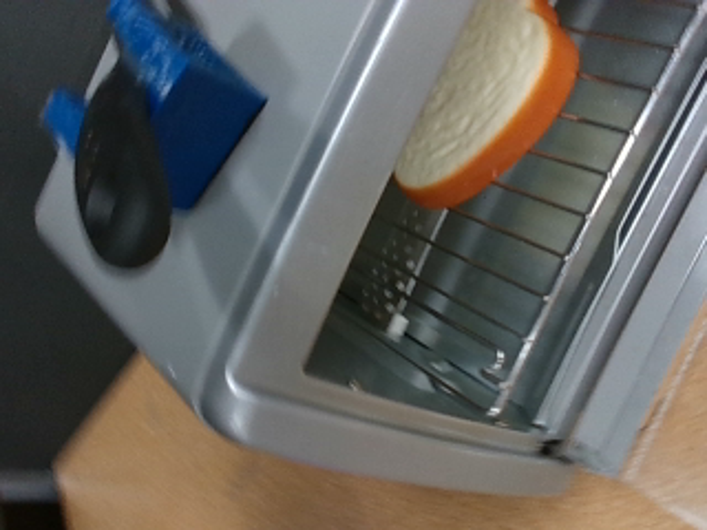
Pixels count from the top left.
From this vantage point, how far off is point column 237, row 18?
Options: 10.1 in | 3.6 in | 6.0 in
10.1 in

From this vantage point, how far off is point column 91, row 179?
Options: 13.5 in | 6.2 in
6.2 in

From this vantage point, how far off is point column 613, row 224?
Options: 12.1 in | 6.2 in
12.1 in

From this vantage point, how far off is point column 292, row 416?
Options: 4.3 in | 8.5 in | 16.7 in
8.5 in

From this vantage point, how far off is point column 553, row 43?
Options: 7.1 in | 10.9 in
10.9 in

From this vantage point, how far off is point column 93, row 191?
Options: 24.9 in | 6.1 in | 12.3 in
6.1 in

